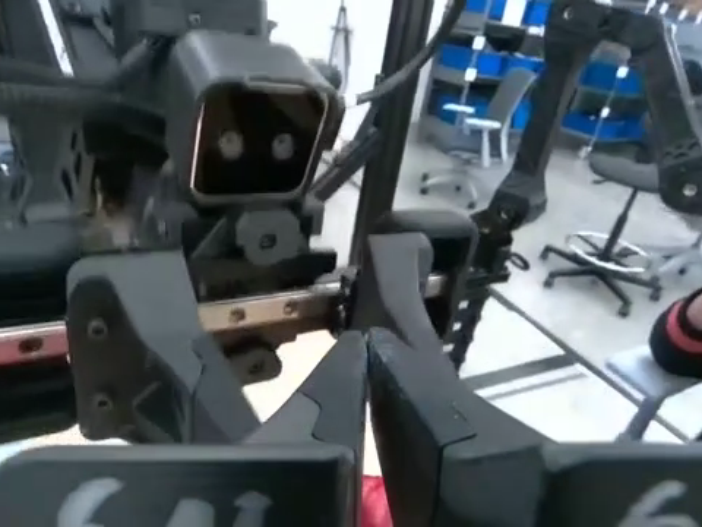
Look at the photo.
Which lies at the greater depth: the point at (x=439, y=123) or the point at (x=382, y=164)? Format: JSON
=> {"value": "point at (x=439, y=123)"}
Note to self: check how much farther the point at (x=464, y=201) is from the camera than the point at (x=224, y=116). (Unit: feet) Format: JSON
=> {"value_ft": 11.7}
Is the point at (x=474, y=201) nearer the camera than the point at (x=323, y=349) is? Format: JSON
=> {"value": false}
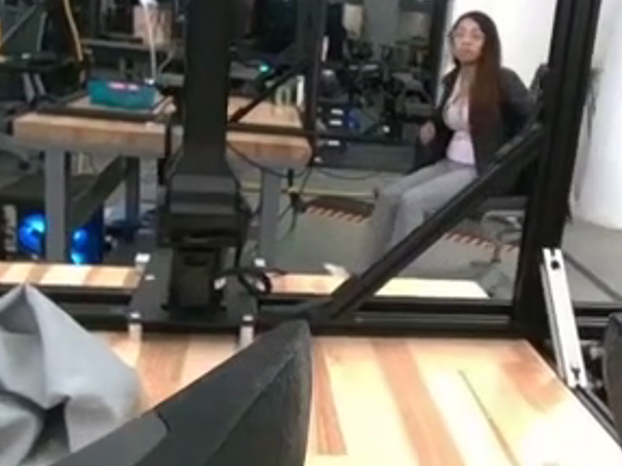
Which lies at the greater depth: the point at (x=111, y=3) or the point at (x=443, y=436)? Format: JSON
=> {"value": "point at (x=111, y=3)"}
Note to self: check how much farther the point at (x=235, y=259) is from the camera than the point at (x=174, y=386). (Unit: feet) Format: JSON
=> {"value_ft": 0.4}
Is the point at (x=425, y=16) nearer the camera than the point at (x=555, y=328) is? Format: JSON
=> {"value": false}
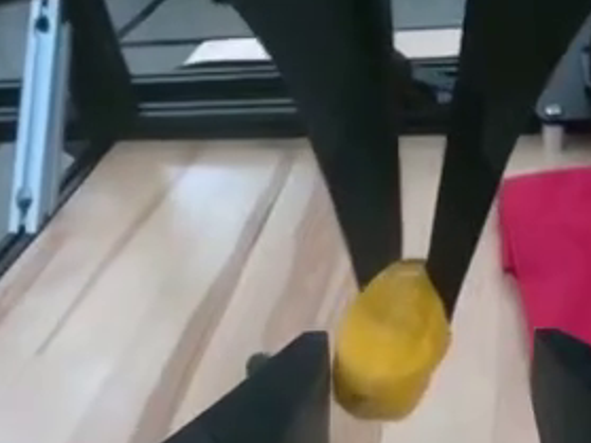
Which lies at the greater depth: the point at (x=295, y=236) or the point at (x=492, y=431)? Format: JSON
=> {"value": "point at (x=295, y=236)"}
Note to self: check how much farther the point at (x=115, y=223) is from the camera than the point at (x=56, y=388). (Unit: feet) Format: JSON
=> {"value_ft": 0.3}
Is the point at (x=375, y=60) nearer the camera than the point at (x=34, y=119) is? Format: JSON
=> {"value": true}
